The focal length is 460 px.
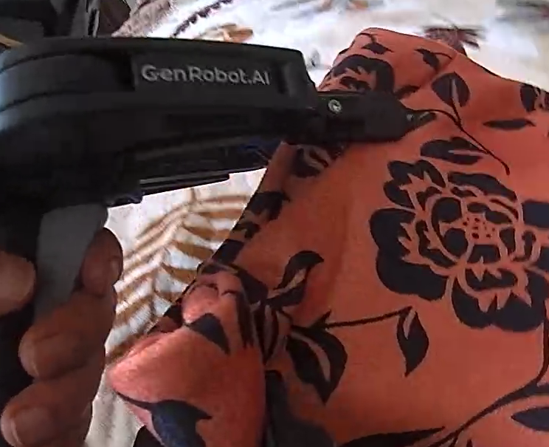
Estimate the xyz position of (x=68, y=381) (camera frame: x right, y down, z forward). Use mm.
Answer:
(-56, 43, 111)

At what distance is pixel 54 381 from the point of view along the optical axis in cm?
10.8

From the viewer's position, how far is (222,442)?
87mm

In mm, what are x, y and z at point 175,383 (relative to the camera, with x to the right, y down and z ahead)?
(-21, 34, 90)

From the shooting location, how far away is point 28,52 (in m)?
0.085

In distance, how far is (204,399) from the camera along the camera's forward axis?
9.1 cm

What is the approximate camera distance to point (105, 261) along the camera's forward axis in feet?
0.408

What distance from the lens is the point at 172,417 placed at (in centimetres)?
8.7

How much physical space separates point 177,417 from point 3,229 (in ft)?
0.225

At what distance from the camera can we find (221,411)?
9.1 cm

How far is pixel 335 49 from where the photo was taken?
16.02 inches

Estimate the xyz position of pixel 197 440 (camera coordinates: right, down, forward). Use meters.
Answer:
(-0.015, 0.045, 0.086)

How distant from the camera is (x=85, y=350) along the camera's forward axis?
4.52 inches
